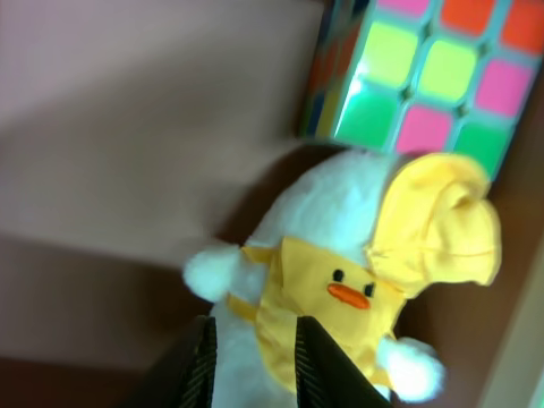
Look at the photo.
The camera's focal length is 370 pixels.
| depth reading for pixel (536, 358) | 103 mm |
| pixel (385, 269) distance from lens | 116 mm |
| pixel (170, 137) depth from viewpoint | 161 mm |
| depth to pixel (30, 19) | 142 mm |
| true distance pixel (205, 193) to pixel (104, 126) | 53 mm |
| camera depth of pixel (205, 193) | 169 mm |
